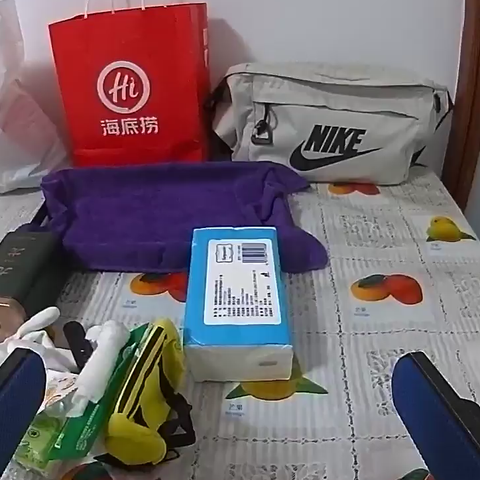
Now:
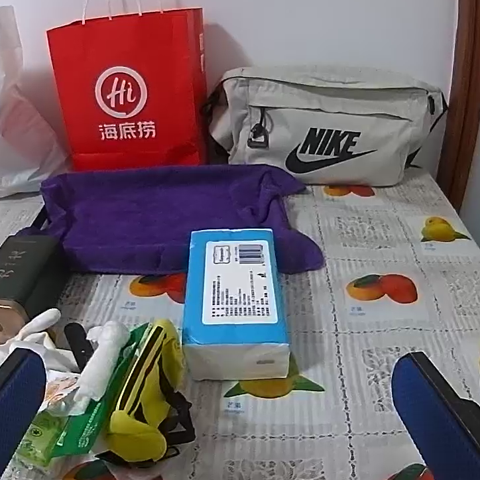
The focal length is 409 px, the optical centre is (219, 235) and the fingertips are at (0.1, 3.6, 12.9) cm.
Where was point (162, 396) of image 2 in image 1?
[163, 398]
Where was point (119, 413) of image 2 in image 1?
[117, 415]
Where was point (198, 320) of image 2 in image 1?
[200, 320]
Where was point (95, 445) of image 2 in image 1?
[93, 447]
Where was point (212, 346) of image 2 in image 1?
[214, 347]
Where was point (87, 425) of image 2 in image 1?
[85, 427]
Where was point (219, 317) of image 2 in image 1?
[221, 318]
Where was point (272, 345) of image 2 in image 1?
[275, 347]
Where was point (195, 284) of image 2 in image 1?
[197, 283]
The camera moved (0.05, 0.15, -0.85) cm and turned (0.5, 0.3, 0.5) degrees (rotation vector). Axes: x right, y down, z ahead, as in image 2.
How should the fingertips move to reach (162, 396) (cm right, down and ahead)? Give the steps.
Match in image 1: (163, 398)
Lens distortion: too large to triangulate
Depth by eye ≈ 29.6 cm
Right of the camera ≈ -4.4 cm
Down from the camera ≈ 12.4 cm
Offset = (right, down, depth) − fingertips = (-4.4, 12.4, 29.6) − (0.1, 3.6, 12.9) = (-4.5, 8.8, 16.7) cm
If I closed now, would that point be between the fingertips? no
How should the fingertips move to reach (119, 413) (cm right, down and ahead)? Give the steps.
Match in image 1: (117, 415)
Lens distortion: too large to triangulate
Depth by eye ≈ 24.8 cm
Right of the camera ≈ -6.7 cm
Down from the camera ≈ 11.8 cm
Offset = (right, down, depth) − fingertips = (-6.7, 11.8, 24.8) − (0.1, 3.6, 12.9) = (-6.8, 8.2, 11.9) cm
If I closed now, would that point be between the fingertips? no
